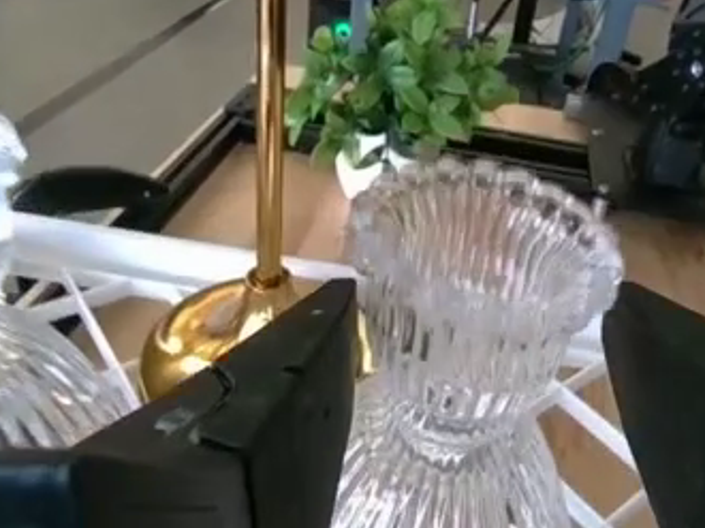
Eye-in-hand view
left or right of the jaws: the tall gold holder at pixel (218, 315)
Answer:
left
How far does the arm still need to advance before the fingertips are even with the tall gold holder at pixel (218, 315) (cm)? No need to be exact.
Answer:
7
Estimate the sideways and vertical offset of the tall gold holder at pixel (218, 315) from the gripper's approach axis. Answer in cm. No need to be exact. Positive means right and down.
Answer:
-7, 4
